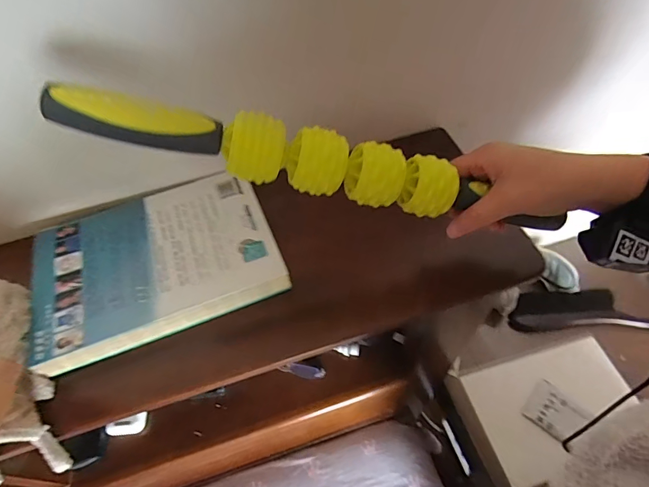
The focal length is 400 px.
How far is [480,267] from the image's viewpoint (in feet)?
1.54

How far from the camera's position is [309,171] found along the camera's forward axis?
0.30 metres

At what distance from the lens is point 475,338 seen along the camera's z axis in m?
0.83

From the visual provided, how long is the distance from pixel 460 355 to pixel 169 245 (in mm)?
632

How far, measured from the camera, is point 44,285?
39.5cm

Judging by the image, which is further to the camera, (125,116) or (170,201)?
(170,201)

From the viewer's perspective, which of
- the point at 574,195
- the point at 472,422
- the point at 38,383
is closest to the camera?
the point at 574,195

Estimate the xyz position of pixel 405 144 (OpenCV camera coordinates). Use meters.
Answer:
(0.106, -0.130, 0.527)

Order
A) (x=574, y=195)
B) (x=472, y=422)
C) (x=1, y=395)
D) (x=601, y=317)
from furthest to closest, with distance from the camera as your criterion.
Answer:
(x=601, y=317), (x=472, y=422), (x=574, y=195), (x=1, y=395)

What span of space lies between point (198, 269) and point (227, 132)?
16.5cm

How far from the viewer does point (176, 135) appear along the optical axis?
26.9 cm

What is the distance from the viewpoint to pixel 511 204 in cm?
32.1

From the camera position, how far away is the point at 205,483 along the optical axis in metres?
0.79

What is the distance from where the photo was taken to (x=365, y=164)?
30.5 cm

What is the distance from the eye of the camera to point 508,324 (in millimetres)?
847

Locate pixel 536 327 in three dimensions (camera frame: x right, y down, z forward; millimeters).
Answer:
(443, 176, 841)

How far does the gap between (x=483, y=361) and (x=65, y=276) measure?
738mm

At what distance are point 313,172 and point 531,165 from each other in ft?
0.57

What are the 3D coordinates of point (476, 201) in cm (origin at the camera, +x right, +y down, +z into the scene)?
(12.7, -3.5, 33.6)

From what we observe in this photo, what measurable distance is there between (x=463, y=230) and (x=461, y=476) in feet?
3.35

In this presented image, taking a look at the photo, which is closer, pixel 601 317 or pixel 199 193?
pixel 199 193

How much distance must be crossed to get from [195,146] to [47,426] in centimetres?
26.9

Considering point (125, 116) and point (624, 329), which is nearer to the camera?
point (125, 116)
